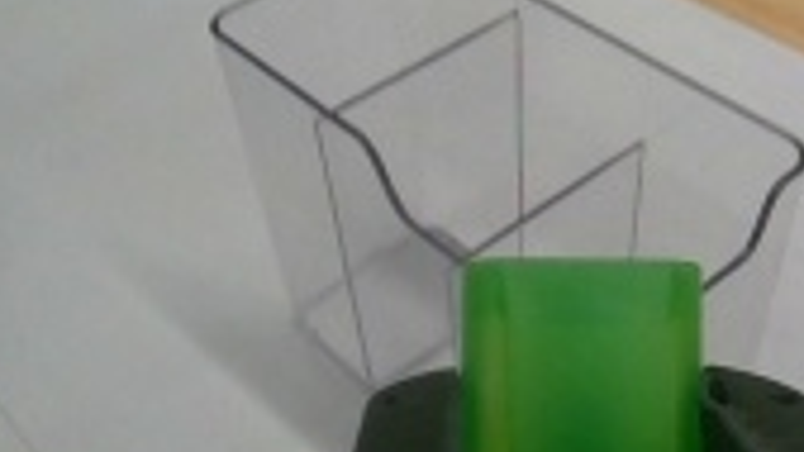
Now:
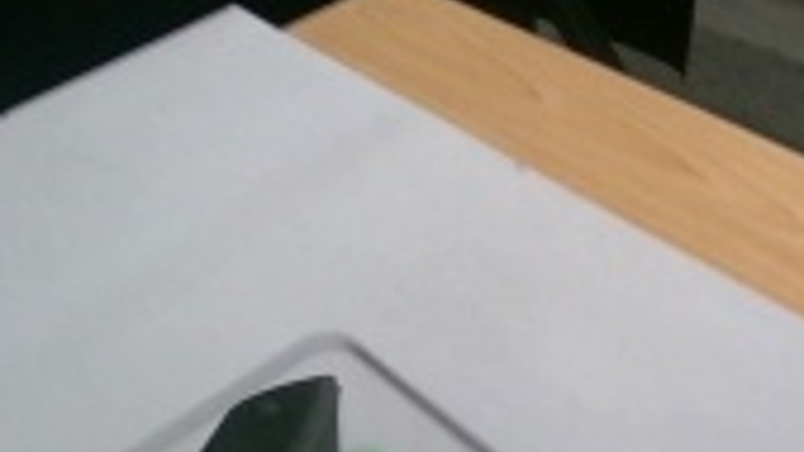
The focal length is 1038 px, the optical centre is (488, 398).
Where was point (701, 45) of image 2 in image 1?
out of view
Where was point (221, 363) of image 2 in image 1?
hidden
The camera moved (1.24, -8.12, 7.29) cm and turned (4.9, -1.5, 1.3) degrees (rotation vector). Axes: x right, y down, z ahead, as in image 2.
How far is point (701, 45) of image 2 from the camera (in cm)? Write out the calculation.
Same point in image 1: out of view, so can't triangulate
Depth ≈ 172.4 cm
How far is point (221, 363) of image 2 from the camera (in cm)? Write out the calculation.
Same point in image 1: hidden, so can't triangulate
Depth ≈ 33.5 cm
